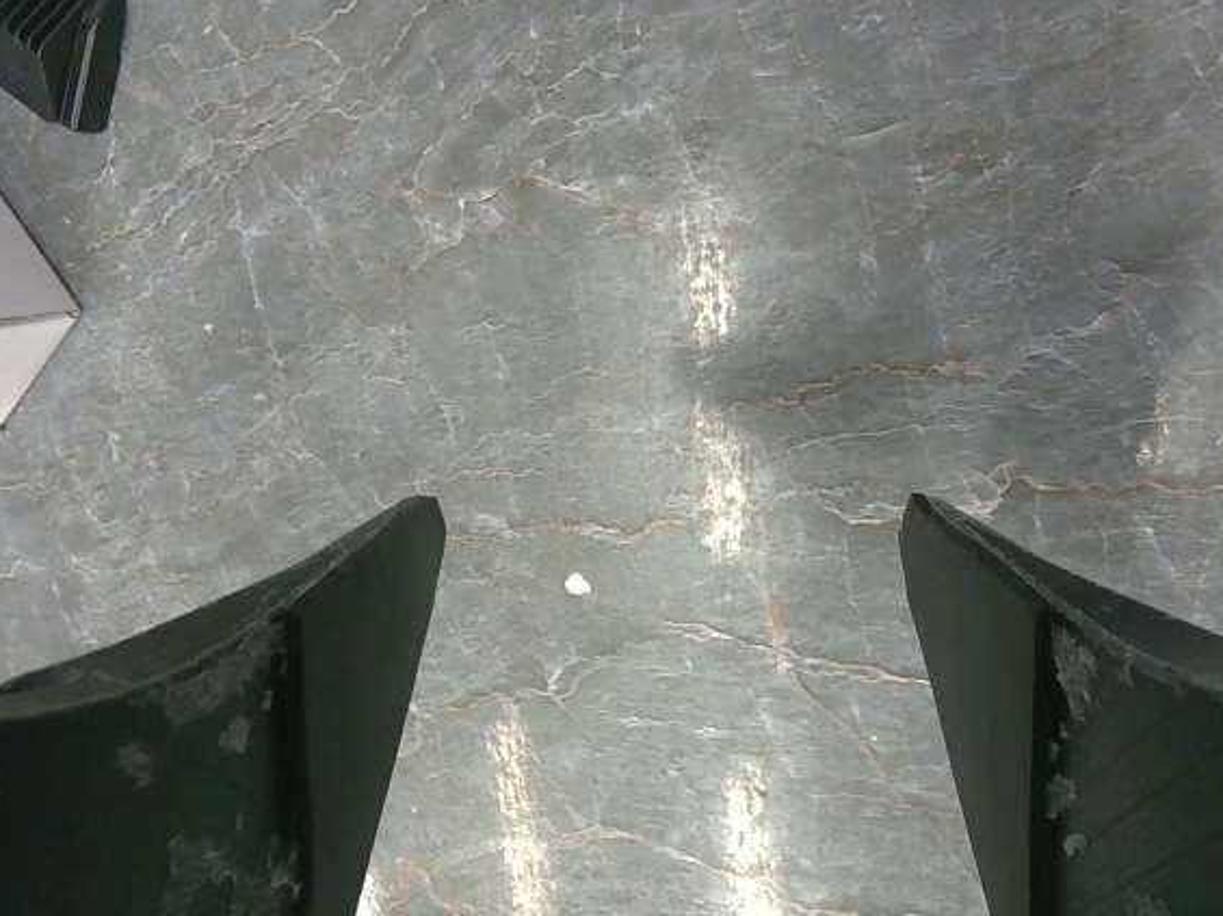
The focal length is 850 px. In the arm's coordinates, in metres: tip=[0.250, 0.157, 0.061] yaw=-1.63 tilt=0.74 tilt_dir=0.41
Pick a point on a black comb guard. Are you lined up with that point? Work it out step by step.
Black comb guard: at (59, 1)
Spot straight below the gripper: (757, 443)
Offset right in the image ≈ -0.198 m
Offset up in the image ≈ 0.110 m
Image right, in the arm's axes = (cos(yaw), sin(yaw)) = (cos(-1.63), sin(-1.63)) = (-0.059, -0.998)
Image up, in the arm's axes = (-sin(yaw), cos(yaw)) = (0.998, -0.059)
Move = offset right × image right + offset up × image up = -0.198 × (-0.059, -0.998) + 0.110 × (0.998, -0.059) = (0.121, 0.191) m
Target = tip + move = (0.250, 0.157) + (0.121, 0.191) = (0.371, 0.348) m
Length of the move = √(0.121² + 0.191²) = 0.226 m
Lined up (within 0.02 m)? 0.226 ≥ 0.02, so no
